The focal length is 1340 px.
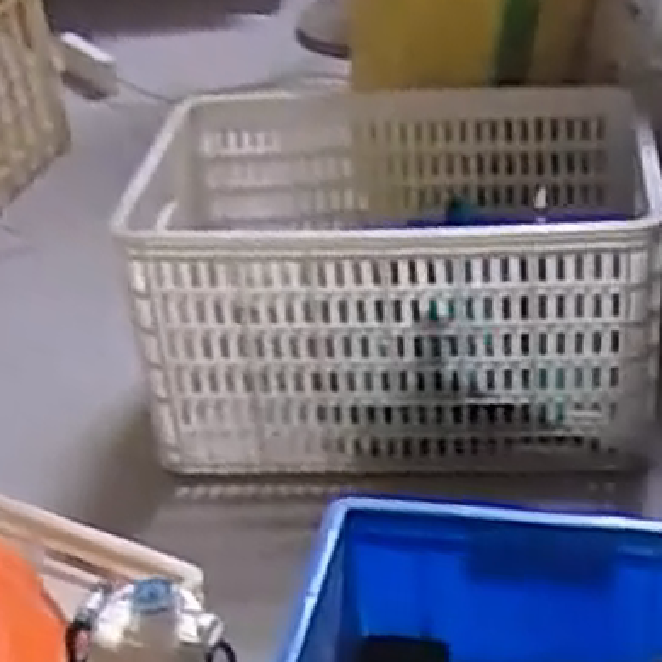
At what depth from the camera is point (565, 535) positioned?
92.6cm

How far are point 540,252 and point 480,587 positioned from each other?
63.2 centimetres

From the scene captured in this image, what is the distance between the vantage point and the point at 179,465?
1.74m

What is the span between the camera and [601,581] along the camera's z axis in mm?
930

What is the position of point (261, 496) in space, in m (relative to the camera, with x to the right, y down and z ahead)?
(-0.087, 0.208, 1.682)

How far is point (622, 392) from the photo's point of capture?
1596 millimetres

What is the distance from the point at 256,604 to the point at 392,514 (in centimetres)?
71.4

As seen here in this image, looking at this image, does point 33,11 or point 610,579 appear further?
point 33,11

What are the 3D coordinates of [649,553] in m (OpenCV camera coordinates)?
(0.222, 0.156, 0.913)

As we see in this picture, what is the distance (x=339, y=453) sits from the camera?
1689mm

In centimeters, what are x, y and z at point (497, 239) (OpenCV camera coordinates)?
(18.7, -10.2, 149.9)

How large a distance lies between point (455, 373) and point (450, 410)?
0.06m

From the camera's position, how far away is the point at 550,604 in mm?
946

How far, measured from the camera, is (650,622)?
928 mm

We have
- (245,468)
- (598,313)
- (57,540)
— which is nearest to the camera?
(57,540)

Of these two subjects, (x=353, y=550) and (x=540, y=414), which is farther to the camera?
(x=540, y=414)

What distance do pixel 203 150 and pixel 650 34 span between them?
0.66 meters

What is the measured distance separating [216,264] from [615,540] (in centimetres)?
77.1

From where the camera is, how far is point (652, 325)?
1.59 m

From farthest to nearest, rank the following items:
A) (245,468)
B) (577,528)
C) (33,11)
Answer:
(33,11)
(245,468)
(577,528)

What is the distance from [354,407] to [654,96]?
785 mm

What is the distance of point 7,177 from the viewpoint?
258.0 cm

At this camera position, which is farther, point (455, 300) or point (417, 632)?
point (455, 300)
